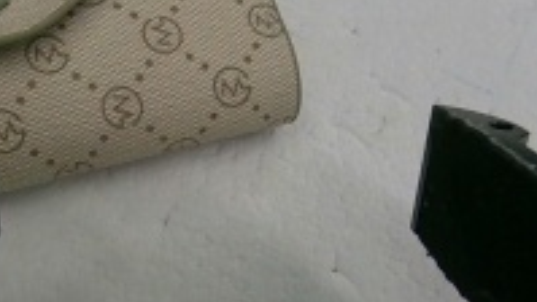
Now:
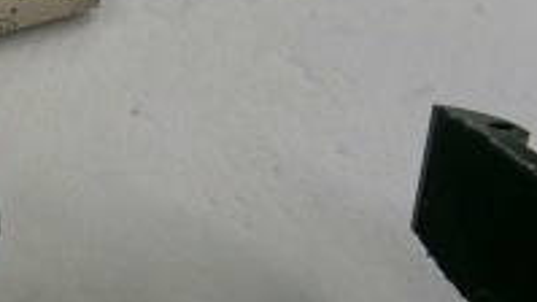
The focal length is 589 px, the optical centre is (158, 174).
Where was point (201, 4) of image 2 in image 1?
[401, 122]
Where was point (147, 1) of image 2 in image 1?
[337, 112]
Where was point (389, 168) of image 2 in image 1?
out of view
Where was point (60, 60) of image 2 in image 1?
[242, 186]
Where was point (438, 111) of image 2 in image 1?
on the gripper
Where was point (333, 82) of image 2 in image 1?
out of view
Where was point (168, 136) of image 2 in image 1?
out of view
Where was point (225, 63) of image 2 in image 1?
hidden
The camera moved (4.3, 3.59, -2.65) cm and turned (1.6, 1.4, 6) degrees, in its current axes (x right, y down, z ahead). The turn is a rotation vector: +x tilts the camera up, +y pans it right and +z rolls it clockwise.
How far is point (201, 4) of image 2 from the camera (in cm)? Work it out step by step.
In image 1: (401, 122)
Lens distortion: small
Without the rotation = (401, 122) rotated by (-1.6, -1.4, -6) degrees = (378, 115)
Disparity in x = 378 - 201 = 177 px
Pixels from centre = 378 - 158 = 220 px
Depth = (focal length * move right - pixels from centre * move ahead) / disparity = (589 * 4.3 - 220 * (-2.65)) / 177 = (2532.7 - (-583)) / 177 = 3115.7 / 177 = 17.6 cm
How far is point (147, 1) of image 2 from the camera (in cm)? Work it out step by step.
In image 1: (337, 112)
Lens distortion: small
Without the rotation = (337, 112) rotated by (-1.6, -1.4, -6) degrees = (314, 112)
Disparity in x = 314 - 147 = 167 px
Pixels from centre = 314 - 158 = 156 px
Depth = (focal length * move right - pixels from centre * move ahead) / disparity = (589 * 4.3 - 156 * (-2.65)) / 167 = (2532.7 - (-413.4)) / 167 = 2946.1 / 167 = 17.6 cm
